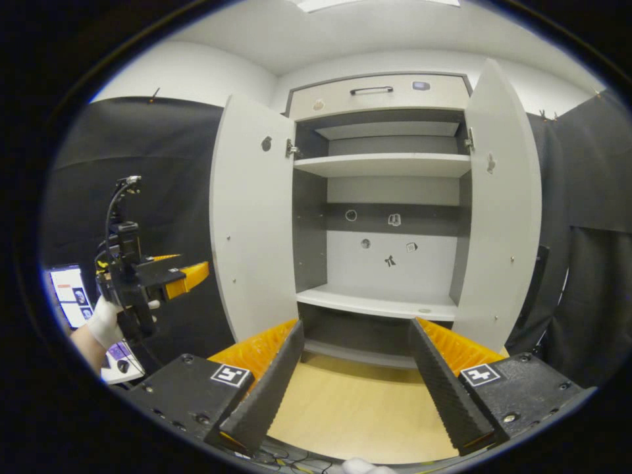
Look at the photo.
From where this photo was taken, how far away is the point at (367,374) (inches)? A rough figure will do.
24 in
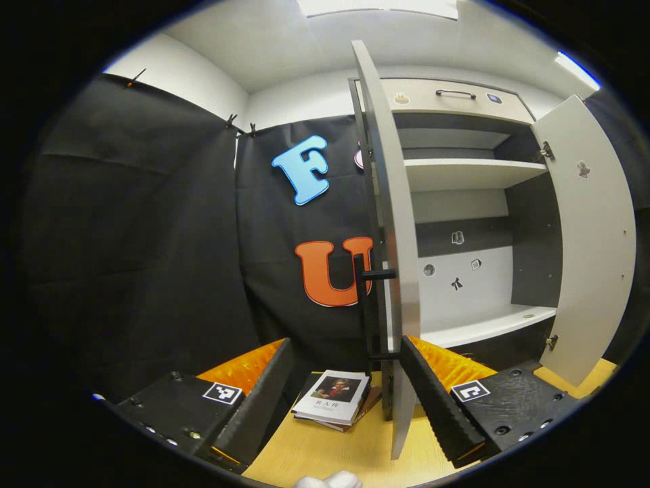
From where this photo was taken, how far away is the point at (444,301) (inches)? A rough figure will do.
24 in
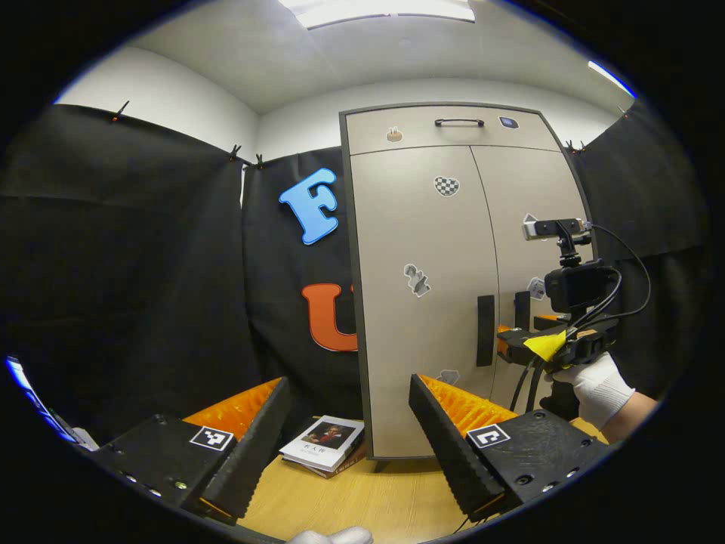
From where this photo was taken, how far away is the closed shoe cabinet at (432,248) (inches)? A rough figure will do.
19 in
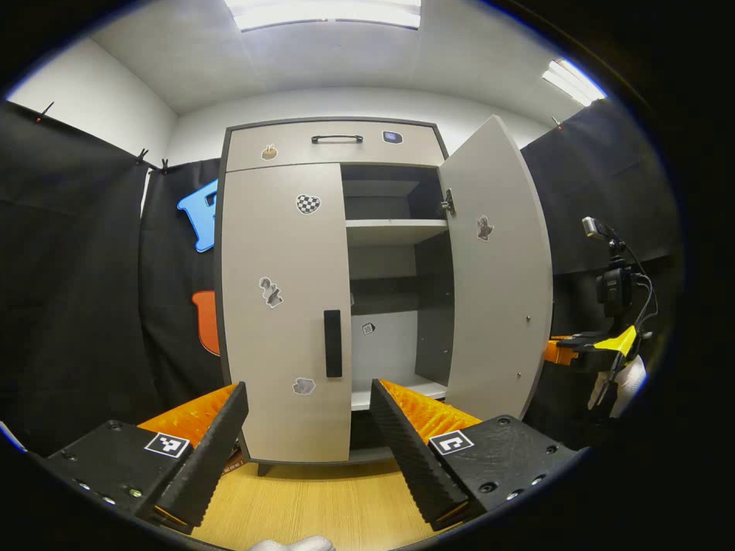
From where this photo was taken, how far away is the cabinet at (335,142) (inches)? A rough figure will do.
8 in
